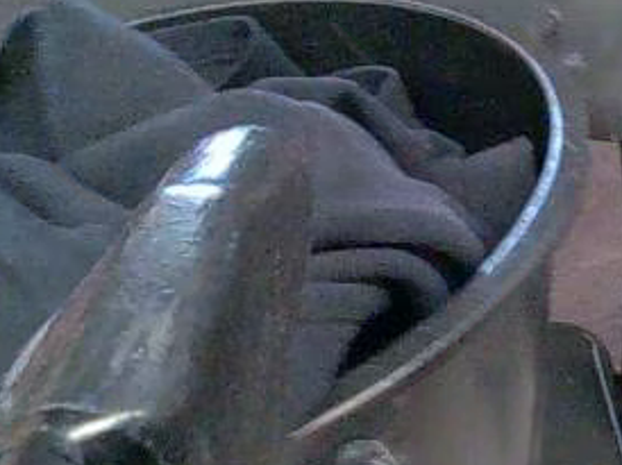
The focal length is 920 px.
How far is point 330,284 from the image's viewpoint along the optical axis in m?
0.221

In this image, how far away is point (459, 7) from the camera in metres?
0.488

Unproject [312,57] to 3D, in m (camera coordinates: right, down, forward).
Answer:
(0.001, -0.087, 0.464)

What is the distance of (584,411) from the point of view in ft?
1.962

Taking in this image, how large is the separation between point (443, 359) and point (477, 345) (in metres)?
0.015

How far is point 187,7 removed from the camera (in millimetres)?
512

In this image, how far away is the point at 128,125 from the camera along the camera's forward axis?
0.946 feet

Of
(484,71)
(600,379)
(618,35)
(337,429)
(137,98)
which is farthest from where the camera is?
(600,379)

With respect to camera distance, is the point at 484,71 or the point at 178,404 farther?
the point at 484,71

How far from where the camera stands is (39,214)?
9.82 inches

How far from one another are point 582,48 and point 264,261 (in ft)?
1.439

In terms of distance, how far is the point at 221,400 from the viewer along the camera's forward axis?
0.220 feet

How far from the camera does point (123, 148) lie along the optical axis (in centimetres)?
26.9

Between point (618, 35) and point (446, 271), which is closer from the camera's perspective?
point (446, 271)

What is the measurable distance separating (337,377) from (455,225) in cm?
5.2

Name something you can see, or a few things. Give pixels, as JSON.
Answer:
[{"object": "bucket", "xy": [468, 420]}]

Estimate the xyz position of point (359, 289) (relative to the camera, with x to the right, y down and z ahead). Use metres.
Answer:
(0.012, 0.014, 0.224)

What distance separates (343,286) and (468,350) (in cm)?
3.8
